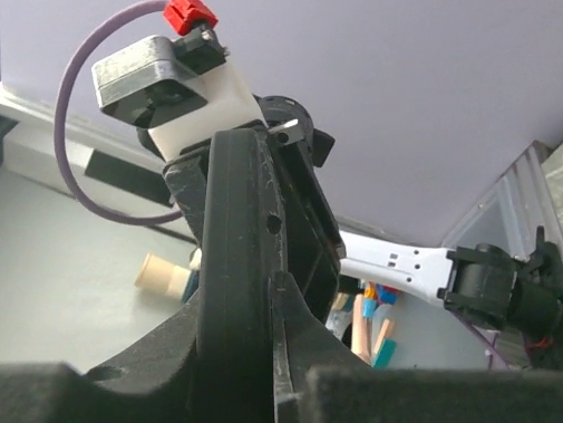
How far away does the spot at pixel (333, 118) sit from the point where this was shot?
80.1 centimetres

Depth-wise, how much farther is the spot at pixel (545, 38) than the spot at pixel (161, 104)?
41.7 centimetres

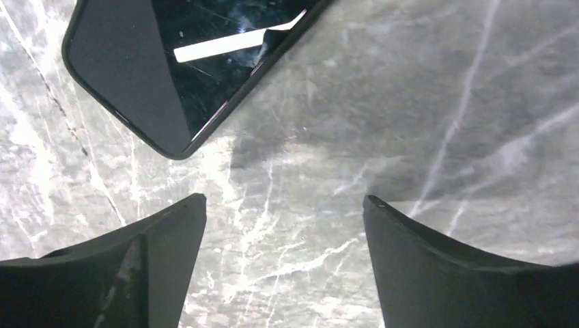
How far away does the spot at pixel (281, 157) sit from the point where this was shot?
15.3 centimetres

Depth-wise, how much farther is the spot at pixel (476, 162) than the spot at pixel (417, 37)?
2.0 centimetres

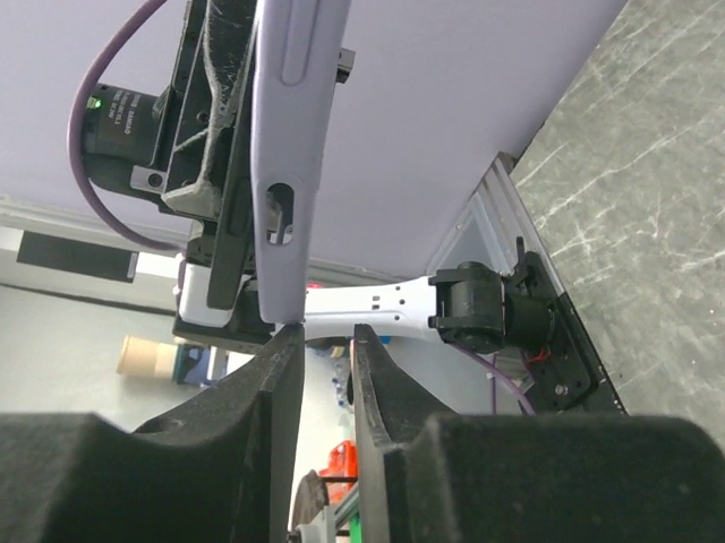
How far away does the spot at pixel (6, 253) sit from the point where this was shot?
293.5 centimetres

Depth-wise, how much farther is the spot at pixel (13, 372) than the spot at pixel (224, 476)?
264.3 centimetres

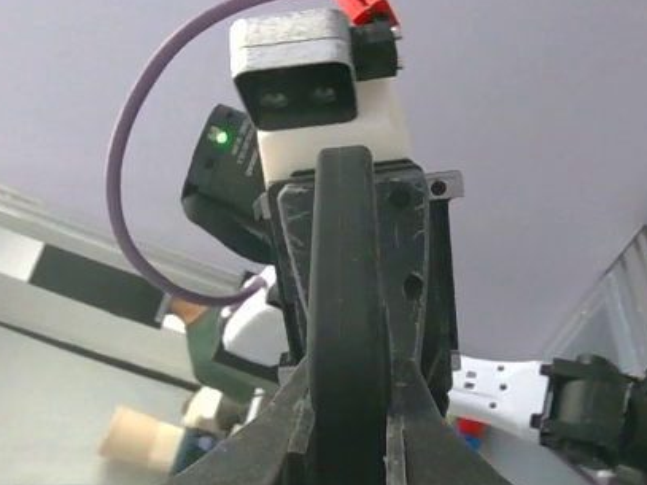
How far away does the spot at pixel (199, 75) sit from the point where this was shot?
77.9 centimetres

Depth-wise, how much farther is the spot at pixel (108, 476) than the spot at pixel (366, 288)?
298.6 centimetres

